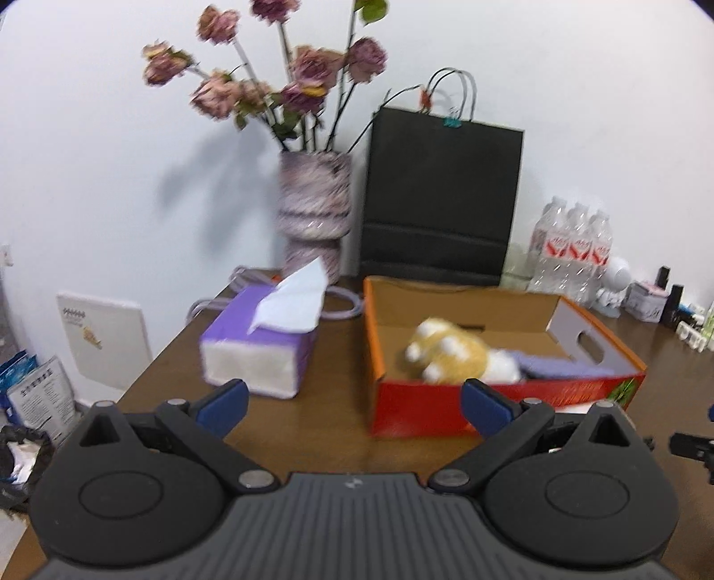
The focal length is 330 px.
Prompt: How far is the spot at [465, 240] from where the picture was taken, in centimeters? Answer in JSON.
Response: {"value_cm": 53.4}

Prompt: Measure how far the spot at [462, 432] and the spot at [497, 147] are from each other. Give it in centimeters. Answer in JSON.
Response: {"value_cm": 44.0}

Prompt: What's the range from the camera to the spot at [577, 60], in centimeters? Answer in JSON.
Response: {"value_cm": 45.5}

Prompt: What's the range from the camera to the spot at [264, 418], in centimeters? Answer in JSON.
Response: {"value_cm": 29.6}

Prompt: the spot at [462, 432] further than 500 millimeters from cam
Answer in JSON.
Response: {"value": false}

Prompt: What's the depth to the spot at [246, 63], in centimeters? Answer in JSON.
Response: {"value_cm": 53.3}

